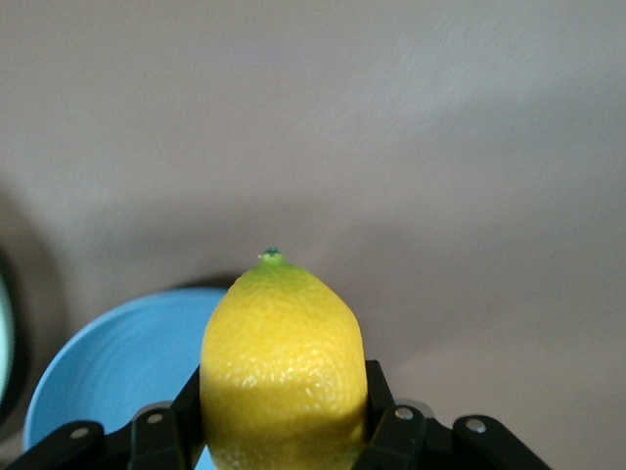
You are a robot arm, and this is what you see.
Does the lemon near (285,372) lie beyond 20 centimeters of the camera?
No.
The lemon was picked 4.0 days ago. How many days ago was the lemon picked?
The lemon was picked 4.0 days ago.
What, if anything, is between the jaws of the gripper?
The gripper is holding a yellow lemon.
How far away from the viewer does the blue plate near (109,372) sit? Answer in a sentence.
Relative to the camera, the blue plate near (109,372) sits at a depth of 20.9 centimeters.
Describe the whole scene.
A yellow lemon with a green tip stands upright between two black gripper fingers at the bottom of the view. Behind it is a round blue plate, and part of a pale green object with a dark edge shows at the left. The background is a plain greyish surface with soft shadows.
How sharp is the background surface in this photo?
Soft and slightly blurry
